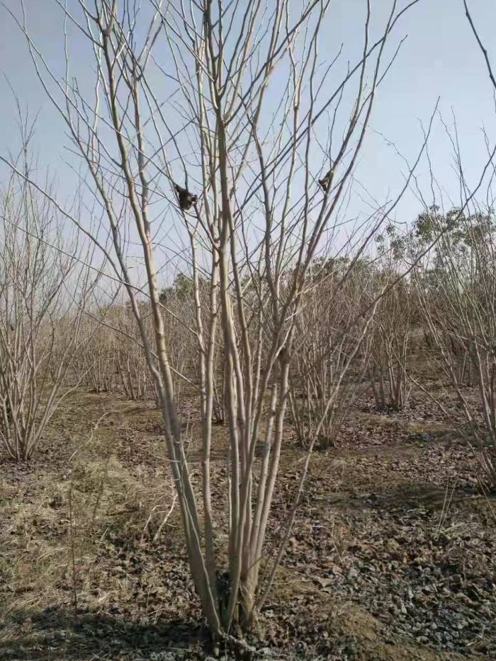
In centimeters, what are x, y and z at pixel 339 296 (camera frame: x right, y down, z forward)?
(84, -31, 485)

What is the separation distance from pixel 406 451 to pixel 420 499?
3.60 ft

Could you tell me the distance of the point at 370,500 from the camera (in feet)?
10.4

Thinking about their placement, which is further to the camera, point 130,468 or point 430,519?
point 130,468

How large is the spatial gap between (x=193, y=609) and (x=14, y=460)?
2822 millimetres

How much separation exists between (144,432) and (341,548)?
318 cm

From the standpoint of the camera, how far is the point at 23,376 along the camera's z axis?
4.47 m

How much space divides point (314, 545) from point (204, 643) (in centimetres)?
95

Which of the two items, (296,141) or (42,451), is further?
(42,451)

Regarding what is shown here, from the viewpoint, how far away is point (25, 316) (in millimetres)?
4506

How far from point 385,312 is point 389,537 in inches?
133

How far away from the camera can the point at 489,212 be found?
3156 mm

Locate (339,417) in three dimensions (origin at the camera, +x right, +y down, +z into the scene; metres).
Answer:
(0.77, 0.74, 4.40)

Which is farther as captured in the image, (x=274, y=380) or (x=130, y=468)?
(x=130, y=468)

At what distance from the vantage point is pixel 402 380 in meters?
5.77

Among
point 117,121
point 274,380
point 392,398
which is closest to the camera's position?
point 117,121

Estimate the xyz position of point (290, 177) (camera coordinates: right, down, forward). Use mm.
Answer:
(151, -545, 1903)

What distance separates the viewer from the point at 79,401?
7343 millimetres

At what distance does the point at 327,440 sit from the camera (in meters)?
4.36

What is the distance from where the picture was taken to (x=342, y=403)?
4380 mm

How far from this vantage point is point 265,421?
5.51 metres

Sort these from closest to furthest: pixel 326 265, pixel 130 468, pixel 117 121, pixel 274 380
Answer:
1. pixel 117 121
2. pixel 274 380
3. pixel 326 265
4. pixel 130 468

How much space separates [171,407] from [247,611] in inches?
30.2
